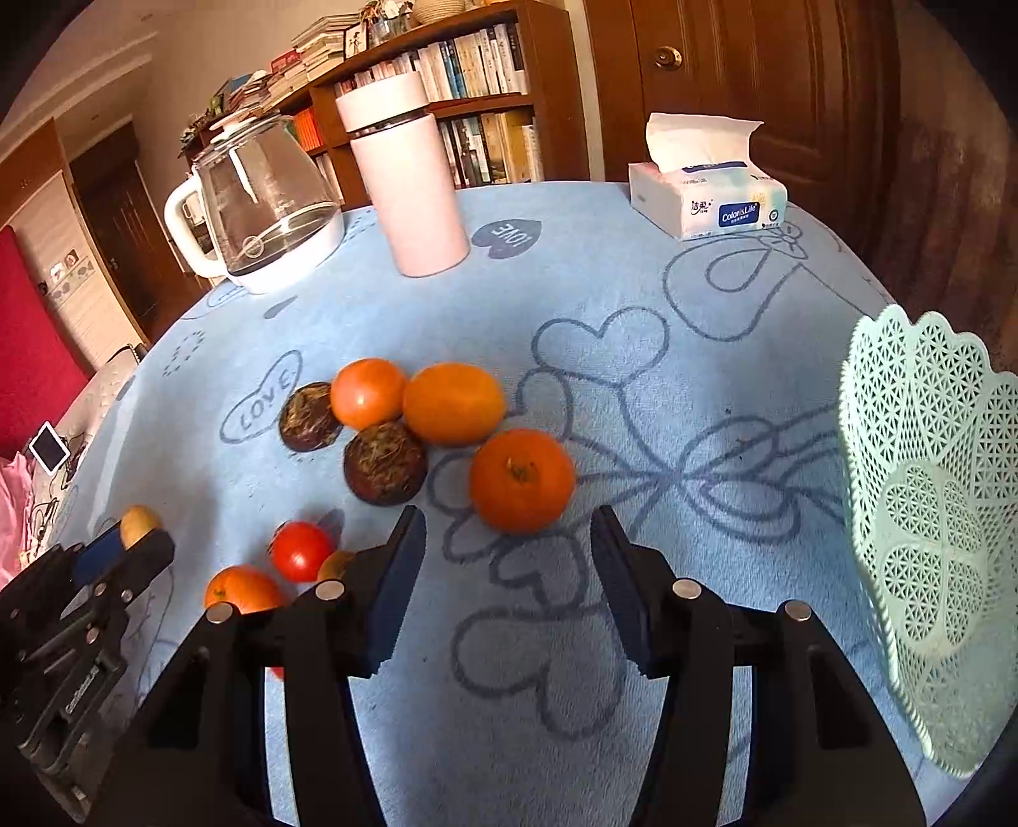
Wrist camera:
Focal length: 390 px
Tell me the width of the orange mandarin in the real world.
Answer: I'd put it at 3.8 centimeters.
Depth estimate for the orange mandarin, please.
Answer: Somewhere near 12.9 centimeters.
